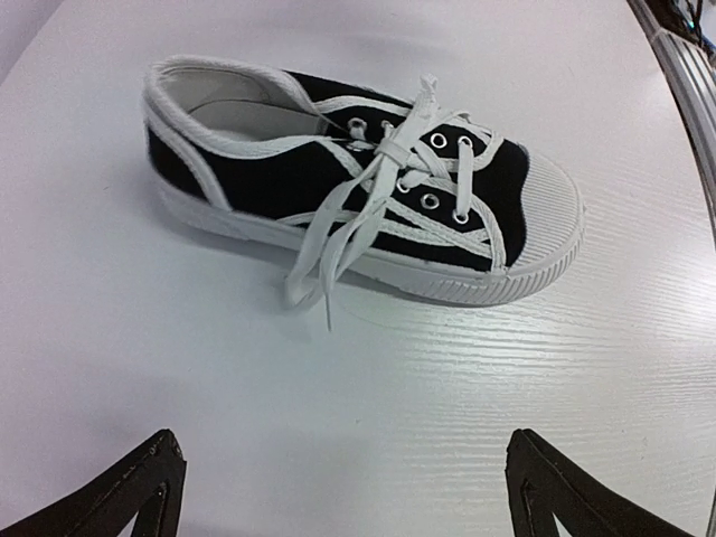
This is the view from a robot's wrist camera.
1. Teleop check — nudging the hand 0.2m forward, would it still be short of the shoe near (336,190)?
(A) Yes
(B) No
B
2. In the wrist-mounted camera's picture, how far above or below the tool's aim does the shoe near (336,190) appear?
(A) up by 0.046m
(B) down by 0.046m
A
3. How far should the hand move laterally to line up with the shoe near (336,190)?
left by 0.005m
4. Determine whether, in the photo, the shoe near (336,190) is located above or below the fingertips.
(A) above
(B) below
A
